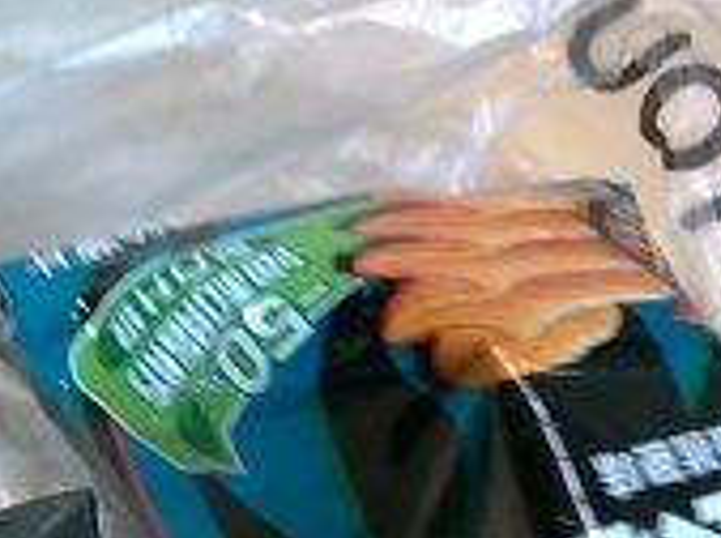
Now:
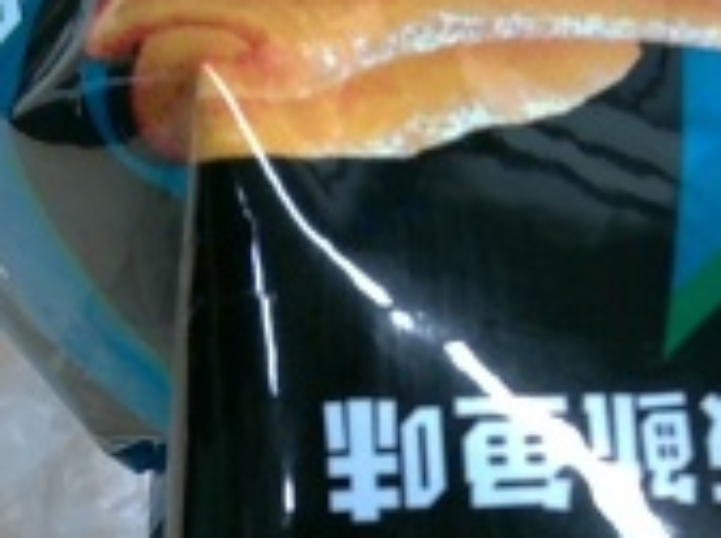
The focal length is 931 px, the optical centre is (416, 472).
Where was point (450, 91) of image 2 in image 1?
moved
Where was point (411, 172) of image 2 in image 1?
moved
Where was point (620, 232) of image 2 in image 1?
moved
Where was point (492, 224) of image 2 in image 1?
moved
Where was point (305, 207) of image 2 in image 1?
moved
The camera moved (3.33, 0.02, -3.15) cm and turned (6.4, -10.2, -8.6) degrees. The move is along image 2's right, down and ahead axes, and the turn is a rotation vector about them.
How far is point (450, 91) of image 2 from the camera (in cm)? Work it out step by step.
In image 1: it moved, so can't triangulate
Depth ≈ 6.3 cm
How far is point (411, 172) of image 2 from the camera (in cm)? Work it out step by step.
In image 1: it moved, so can't triangulate
Depth ≈ 6.2 cm
